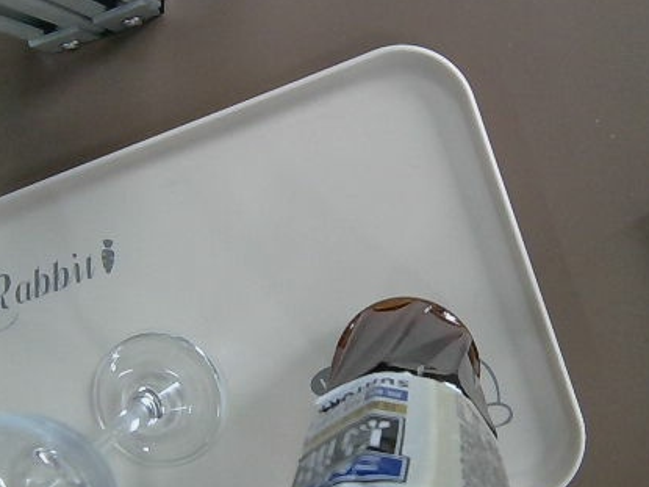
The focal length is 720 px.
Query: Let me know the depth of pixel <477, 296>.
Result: About 13.4 inches
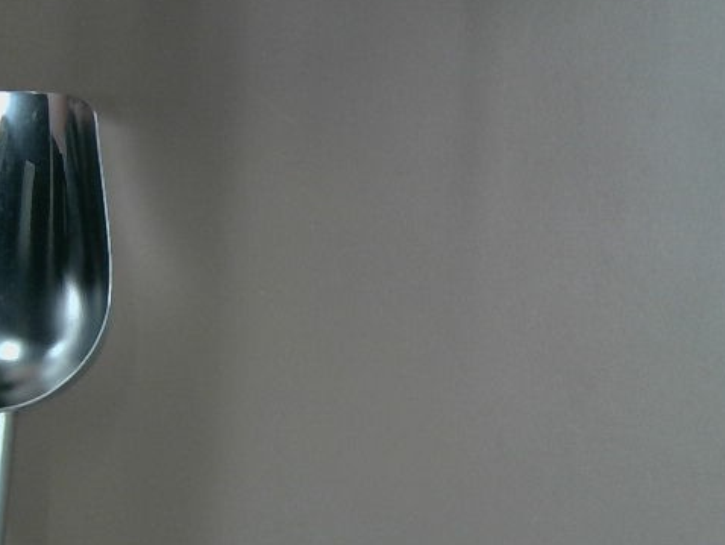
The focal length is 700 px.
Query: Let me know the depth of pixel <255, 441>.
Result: About 13.5 inches
